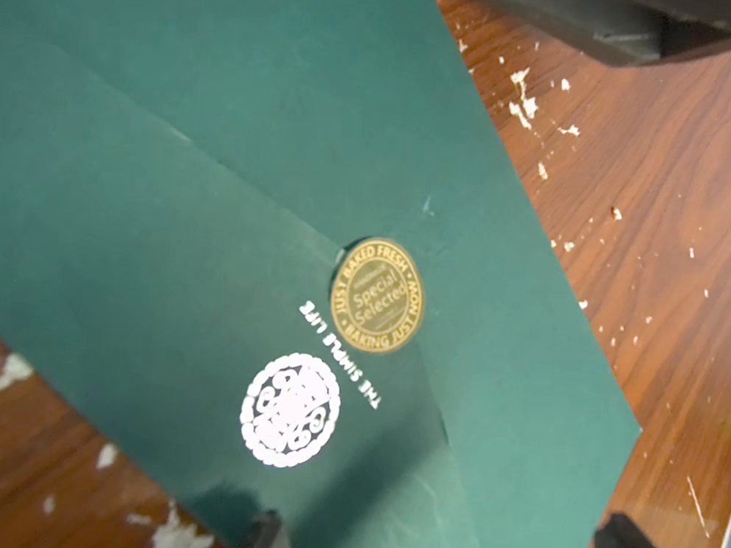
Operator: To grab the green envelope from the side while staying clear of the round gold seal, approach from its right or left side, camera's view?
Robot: Left.
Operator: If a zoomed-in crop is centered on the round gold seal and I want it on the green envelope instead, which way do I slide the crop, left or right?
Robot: Left.
